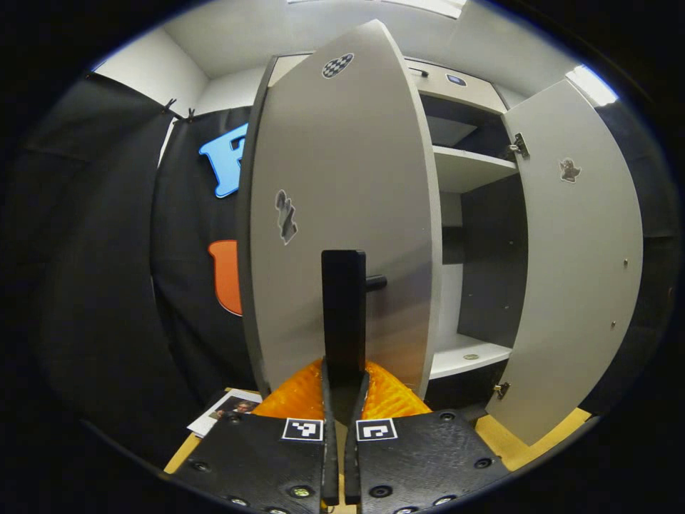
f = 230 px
Of the printed sheet at pixel (223, 405) and the spot at (334, 275), the more remote from the camera is the printed sheet at pixel (223, 405).
Of the spot at (516, 195) and the spot at (224, 196), the more remote from the camera is the spot at (224, 196).
Of the spot at (459, 142) and the spot at (215, 265), the more remote from the camera is the spot at (215, 265).
The camera sees the spot at (175, 270) at a depth of 26.8 in.
The printed sheet at pixel (223, 405) lies at a distance from the spot at (459, 142) of about 44.5 in.
The 3D distance between the spot at (224, 196) and the spot at (334, 275) comes to 32.1 in.
